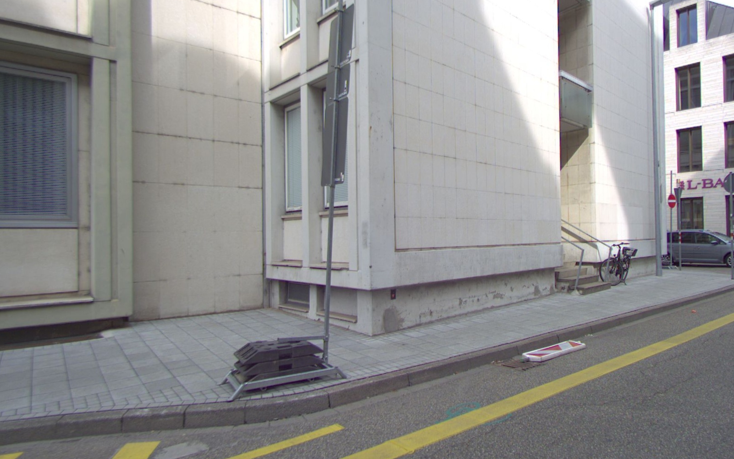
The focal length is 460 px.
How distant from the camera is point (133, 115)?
766 cm

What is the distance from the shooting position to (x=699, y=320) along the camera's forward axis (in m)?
7.71

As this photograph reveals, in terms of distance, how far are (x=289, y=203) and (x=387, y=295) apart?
9.92ft

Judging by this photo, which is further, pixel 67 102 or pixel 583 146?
pixel 583 146

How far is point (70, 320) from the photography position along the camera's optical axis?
263 inches

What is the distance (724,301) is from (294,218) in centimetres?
931

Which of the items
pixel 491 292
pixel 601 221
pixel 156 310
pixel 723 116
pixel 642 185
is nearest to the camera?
pixel 156 310

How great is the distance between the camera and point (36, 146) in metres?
6.86

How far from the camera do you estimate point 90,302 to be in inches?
268

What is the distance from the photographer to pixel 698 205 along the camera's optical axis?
2911 centimetres

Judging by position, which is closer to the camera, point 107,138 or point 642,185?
point 107,138

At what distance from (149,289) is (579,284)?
348 inches

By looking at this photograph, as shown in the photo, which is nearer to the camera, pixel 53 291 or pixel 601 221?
pixel 53 291

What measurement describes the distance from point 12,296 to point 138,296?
1.61 meters

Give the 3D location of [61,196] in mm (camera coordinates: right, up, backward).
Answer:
(-4555, 481, -7044)

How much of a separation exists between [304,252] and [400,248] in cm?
177

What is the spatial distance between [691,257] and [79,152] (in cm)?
2299

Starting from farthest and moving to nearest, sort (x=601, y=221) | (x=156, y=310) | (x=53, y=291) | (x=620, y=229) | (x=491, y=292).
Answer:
(x=620, y=229)
(x=601, y=221)
(x=491, y=292)
(x=156, y=310)
(x=53, y=291)

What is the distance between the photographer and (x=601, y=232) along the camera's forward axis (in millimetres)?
11688

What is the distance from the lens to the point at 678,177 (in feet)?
87.9

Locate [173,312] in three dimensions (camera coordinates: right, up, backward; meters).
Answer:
(-3.31, -1.36, -7.99)

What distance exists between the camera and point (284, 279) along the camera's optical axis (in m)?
8.56

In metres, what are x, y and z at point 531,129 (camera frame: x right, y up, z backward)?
(3.49, 2.04, -9.46)
